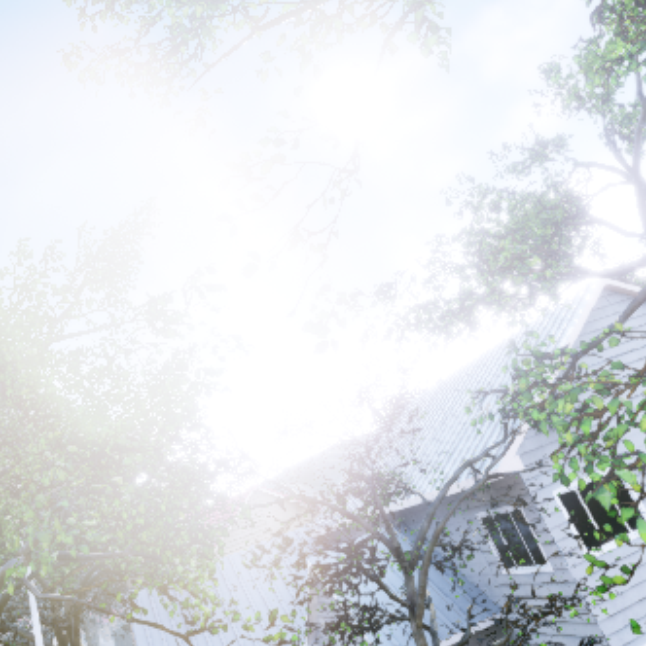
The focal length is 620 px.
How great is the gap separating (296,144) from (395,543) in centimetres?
982

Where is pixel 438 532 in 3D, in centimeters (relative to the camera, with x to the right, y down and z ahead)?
(199, 369, 1301)

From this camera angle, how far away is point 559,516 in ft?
50.5

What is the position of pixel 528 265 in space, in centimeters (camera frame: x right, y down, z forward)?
(322, -105, 1065)

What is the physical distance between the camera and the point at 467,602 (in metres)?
18.1

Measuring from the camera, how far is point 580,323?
56.7 ft

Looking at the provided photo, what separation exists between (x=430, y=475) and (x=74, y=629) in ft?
57.5

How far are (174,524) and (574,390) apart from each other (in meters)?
5.24

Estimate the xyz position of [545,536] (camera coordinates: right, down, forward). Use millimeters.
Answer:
(4568, 4296, 15351)

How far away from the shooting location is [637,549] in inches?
617

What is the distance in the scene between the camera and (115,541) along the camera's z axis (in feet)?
44.1

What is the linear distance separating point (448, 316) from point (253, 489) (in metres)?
31.7

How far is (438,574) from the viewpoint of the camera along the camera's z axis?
62.6 ft

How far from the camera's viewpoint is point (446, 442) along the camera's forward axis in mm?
19666

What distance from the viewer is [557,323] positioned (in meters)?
18.6

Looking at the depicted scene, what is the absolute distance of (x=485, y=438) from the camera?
17.1 metres
